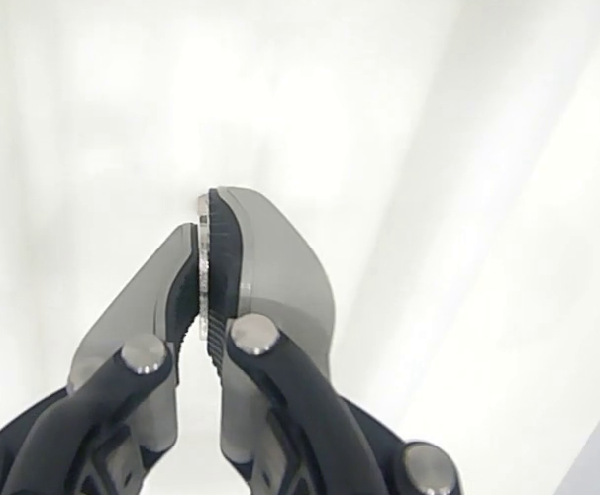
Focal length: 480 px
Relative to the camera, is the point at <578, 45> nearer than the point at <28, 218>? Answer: No.
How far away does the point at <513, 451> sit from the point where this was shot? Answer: 35.1 cm.
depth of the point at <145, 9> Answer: 14.8 cm.
